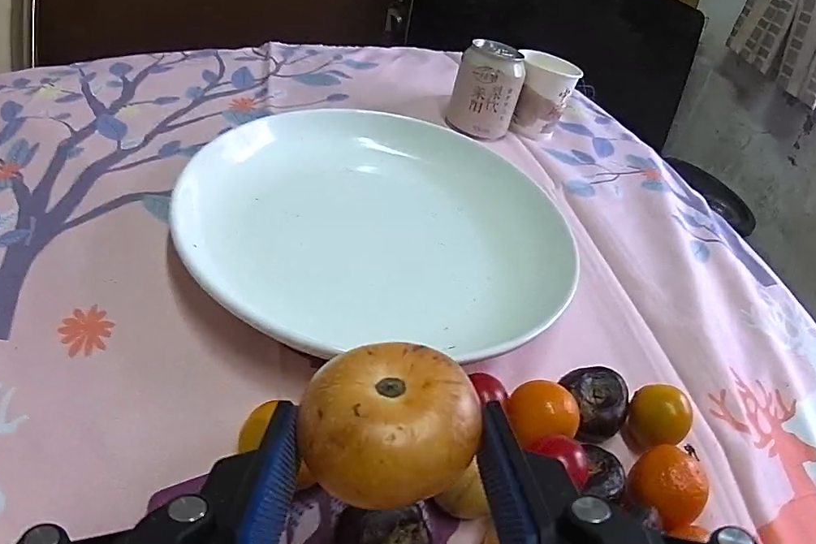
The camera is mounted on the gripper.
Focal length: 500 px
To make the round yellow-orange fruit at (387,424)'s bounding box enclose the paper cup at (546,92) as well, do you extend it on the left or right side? Right
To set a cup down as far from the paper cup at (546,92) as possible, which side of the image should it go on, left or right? Left
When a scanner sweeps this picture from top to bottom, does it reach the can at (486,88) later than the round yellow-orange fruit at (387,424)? No
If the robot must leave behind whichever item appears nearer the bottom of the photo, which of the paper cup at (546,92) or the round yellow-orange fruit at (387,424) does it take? The paper cup
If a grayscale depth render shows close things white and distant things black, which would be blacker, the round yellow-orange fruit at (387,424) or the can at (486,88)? The can
